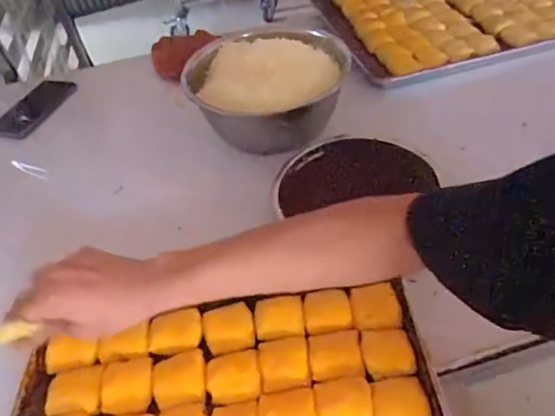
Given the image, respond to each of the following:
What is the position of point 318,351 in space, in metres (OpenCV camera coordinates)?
(0.041, 0.141, 0.511)

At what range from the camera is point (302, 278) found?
1.484 ft

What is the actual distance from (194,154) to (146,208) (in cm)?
18.9

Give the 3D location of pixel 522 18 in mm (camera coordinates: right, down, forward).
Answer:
(462, -358, 918)

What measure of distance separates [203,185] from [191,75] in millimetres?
346

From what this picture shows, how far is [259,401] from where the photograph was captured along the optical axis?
1.589ft

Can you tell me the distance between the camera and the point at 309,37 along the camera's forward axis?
801 mm

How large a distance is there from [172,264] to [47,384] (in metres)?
0.201

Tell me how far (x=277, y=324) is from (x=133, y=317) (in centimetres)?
15.3

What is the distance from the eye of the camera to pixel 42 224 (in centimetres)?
110.3

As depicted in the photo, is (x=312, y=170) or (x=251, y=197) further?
(x=251, y=197)

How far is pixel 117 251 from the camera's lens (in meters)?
1.144

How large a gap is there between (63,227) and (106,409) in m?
0.699

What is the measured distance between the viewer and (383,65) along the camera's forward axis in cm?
87.4

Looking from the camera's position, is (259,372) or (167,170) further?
(167,170)

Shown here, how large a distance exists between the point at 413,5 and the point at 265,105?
52.3 centimetres

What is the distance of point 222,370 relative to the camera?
51.3 centimetres

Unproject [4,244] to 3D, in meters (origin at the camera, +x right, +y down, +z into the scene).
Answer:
(-0.579, 0.075, 1.081)

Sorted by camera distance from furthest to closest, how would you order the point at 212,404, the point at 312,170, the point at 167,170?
the point at 167,170, the point at 312,170, the point at 212,404

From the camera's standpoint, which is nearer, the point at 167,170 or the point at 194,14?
the point at 167,170

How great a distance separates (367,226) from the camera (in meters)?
0.425

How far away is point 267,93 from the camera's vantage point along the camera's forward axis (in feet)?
2.270

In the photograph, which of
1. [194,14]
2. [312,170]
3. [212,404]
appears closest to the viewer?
[212,404]
